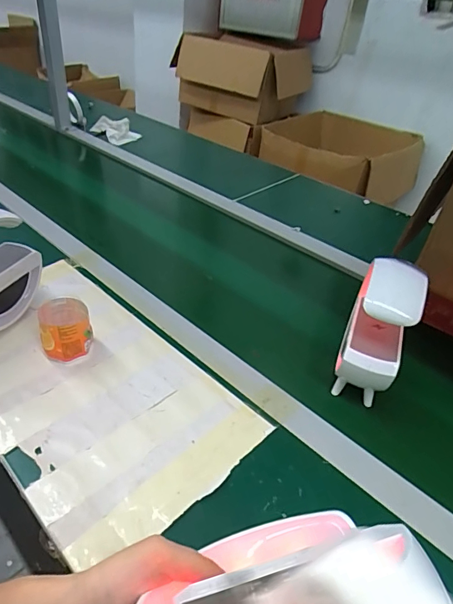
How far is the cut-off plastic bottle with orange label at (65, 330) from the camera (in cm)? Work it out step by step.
Endpoints: (65, 297), (65, 362)
Actual size ~ 8.2 cm
Size in the image = 362 - 297 = 65 px
Focal length ~ 420 px
Depth = focal length * actual size / size in the image = 420 * 8.2 / 65 = 53.0 cm
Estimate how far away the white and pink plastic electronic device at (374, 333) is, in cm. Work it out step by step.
Endpoints: (414, 266), (364, 406)
Actual size ~ 16.6 cm
Size in the image = sqrt((414 - 364)**2 + (406 - 266)**2) = 149 px
Depth = focal length * actual size / size in the image = 420 * 16.6 / 149 = 46.8 cm
